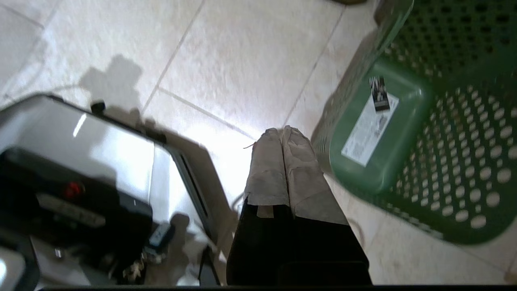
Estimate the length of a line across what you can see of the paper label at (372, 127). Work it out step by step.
Actual size ≈ 7.6 cm
Opposite edges: (357, 120), (383, 133)
Size in the image = √((383 − 357)² + (133 − 120)²) = 29 px
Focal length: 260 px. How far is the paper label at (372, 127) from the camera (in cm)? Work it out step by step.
Depth = focal length × actual size ÷ size in the image = 260 × 7.6 ÷ 29 = 68.1 cm
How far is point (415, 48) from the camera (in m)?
0.587
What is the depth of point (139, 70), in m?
0.688
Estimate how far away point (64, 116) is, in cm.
41.7
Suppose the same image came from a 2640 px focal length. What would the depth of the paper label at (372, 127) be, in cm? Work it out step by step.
Depth = focal length × actual size ÷ size in the image = 2640 × 7.6 ÷ 29 = 691.9 cm
